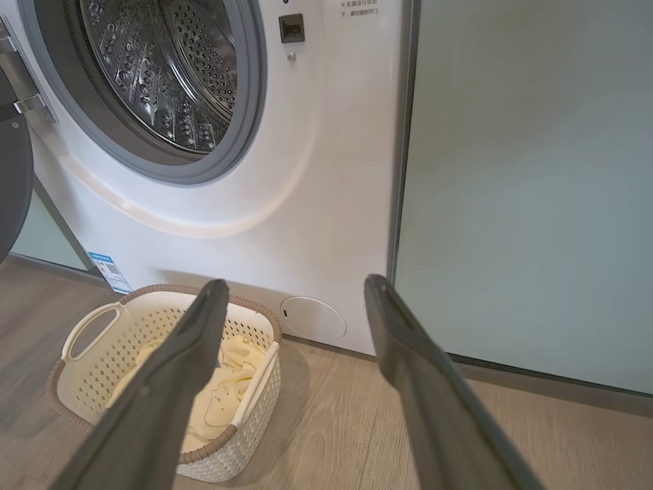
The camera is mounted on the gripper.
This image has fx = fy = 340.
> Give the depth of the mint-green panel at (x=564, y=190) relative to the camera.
30.5 cm
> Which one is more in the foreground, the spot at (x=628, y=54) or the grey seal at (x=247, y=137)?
the spot at (x=628, y=54)
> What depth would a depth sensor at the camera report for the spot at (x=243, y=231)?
45.2 cm
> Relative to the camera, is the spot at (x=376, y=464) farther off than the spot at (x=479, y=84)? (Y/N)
Y
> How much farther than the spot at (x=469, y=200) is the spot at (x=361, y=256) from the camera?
8.4 cm
